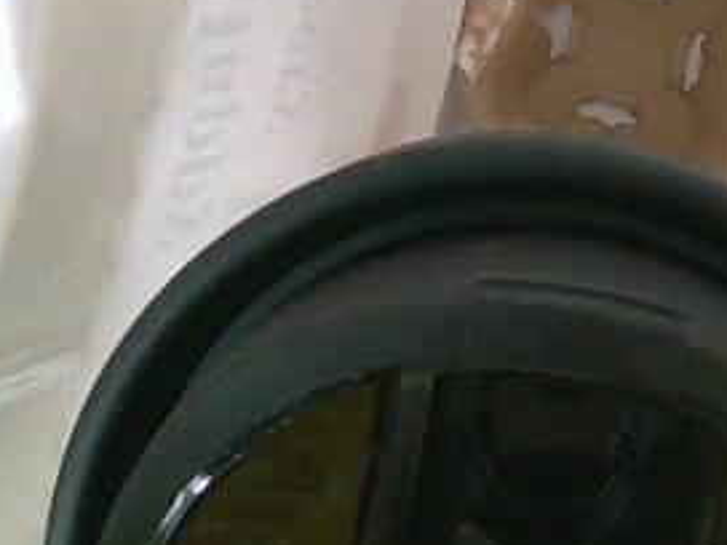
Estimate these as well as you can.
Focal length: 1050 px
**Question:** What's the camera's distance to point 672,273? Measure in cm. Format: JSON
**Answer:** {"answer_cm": 8.8}

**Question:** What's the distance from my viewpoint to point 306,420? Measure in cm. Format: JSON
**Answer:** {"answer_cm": 8.2}

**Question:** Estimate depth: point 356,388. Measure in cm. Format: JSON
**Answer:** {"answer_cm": 8.1}

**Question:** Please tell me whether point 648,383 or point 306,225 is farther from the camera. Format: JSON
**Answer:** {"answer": "point 306,225"}

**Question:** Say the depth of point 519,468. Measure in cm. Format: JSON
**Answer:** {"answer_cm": 8.2}

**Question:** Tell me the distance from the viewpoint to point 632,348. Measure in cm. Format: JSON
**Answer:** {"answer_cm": 7.4}

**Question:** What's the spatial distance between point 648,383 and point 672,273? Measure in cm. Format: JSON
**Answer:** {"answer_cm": 1.7}

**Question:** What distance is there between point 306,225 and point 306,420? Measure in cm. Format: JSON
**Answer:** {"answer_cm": 2.2}

